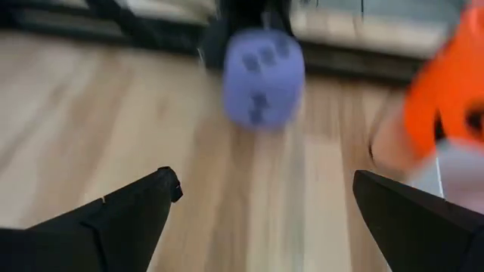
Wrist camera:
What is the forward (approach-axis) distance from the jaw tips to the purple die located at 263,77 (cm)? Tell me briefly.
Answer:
About 15.1 centimetres, forward only.
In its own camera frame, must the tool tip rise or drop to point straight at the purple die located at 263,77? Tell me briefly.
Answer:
Needs to go up.
